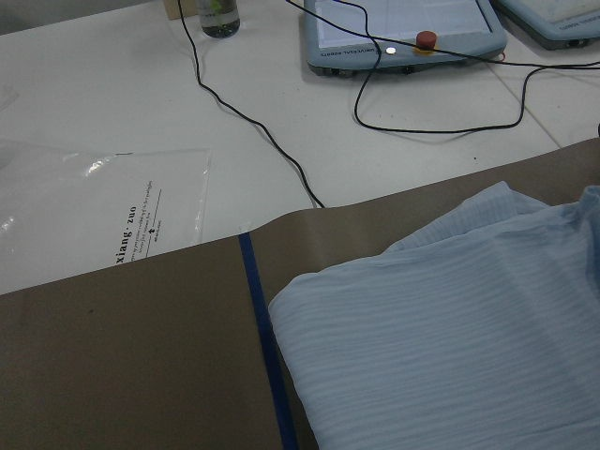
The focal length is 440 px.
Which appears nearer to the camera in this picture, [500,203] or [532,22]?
[500,203]

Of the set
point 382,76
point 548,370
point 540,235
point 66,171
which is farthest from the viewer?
point 382,76

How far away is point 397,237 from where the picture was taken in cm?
37.2

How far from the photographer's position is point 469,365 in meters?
0.303

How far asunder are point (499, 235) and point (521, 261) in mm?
26

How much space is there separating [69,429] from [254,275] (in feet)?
0.556

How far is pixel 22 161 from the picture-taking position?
61.2 cm

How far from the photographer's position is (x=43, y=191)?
0.580 m

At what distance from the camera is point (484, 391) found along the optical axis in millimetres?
293

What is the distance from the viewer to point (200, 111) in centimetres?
65.7

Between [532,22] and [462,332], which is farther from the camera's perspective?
[532,22]

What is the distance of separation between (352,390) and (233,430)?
0.085 metres

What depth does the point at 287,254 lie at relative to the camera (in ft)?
1.210

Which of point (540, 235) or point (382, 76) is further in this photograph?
point (382, 76)

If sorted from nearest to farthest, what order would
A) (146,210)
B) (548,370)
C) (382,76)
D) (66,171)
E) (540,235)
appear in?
1. (548,370)
2. (540,235)
3. (146,210)
4. (66,171)
5. (382,76)

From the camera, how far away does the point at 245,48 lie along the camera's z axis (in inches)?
29.22

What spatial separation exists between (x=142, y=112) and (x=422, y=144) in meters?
0.416

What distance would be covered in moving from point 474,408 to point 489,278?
10.2cm

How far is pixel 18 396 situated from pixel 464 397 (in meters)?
0.318

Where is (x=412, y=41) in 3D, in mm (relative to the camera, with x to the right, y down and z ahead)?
(166, -278, 650)

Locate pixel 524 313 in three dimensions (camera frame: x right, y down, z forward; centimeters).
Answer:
(16.5, 6.4, 32.2)

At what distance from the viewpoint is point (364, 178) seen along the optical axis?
21.69 inches

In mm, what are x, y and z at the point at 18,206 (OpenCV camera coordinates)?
(-364, -27, 560)
